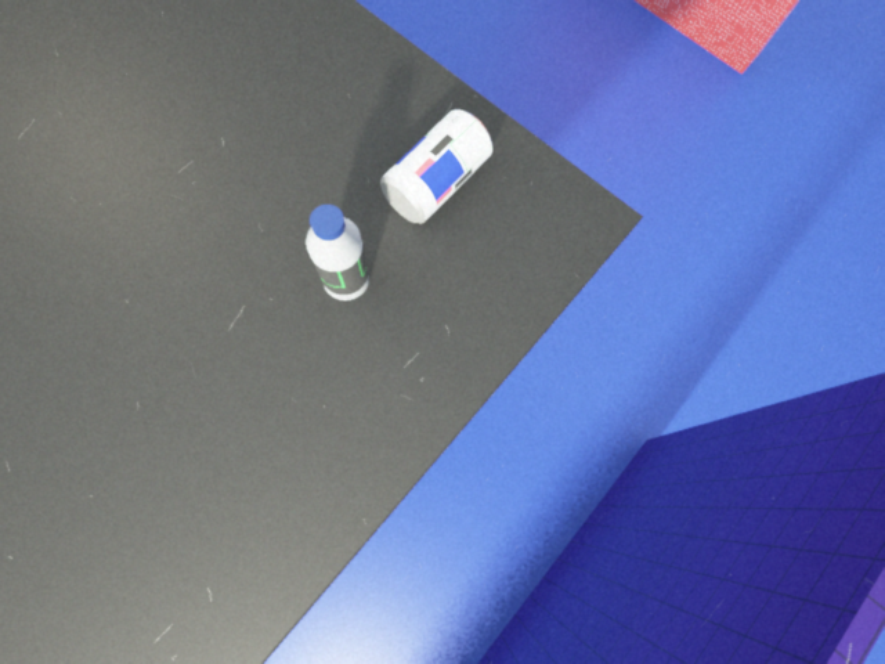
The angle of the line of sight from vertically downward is 16 degrees.
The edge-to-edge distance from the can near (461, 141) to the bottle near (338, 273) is 71 mm.
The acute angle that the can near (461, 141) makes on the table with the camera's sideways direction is 48 degrees.
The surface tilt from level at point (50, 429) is 0 degrees.
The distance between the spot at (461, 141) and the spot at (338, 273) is 203 mm.
